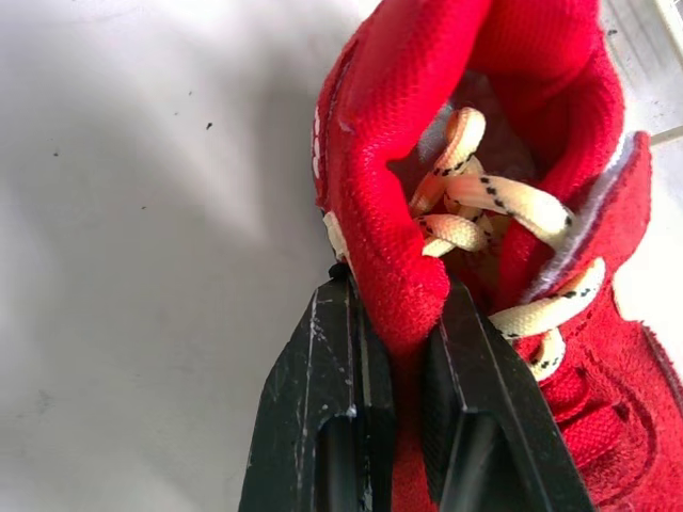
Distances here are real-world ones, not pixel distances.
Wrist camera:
distance from the point at <514, 326> to the point at <145, 349>? Answer: Roughly 2.9 in
Give me the range from the camera to the point at <263, 265>. Answer: Roughly 3.8 in
So how far away from us is the point at <201, 373> in this picture? Answer: Roughly 3.5 in
Can you tell how far the point at <145, 349> is from the camera? Answer: Roughly 3.5 in
Distance from the point at <151, 276> to the point at <201, 373>? Answer: Roughly 0.9 in
How far is the point at <70, 281> to the point at <263, 265>? Answer: Roughly 1.5 in
Checking: how far is the point at <70, 281> from my camera right now? Answer: Roughly 3.3 in
